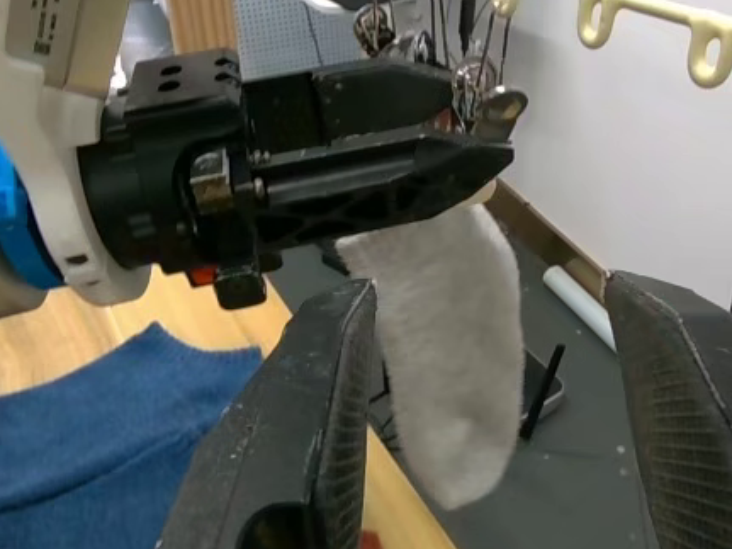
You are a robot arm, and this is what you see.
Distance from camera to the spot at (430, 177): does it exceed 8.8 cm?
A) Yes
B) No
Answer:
A) Yes
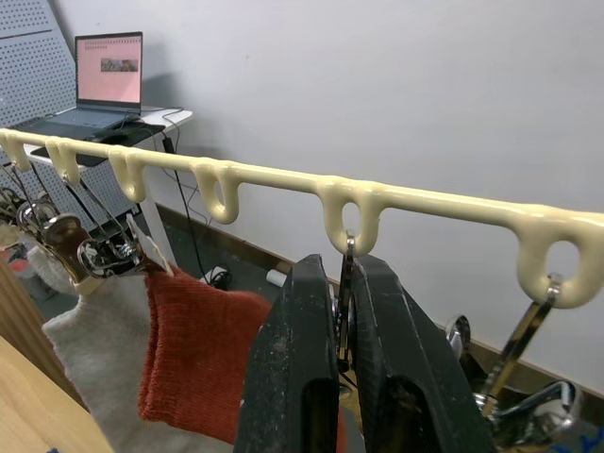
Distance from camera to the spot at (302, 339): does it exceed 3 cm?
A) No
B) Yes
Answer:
B) Yes
